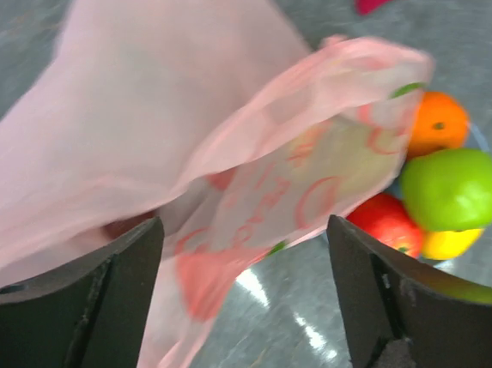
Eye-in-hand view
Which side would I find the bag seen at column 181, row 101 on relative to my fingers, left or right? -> left
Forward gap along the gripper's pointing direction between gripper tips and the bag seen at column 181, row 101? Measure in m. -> 0.138 metres
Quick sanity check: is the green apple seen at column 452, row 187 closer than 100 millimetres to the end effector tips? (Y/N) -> N
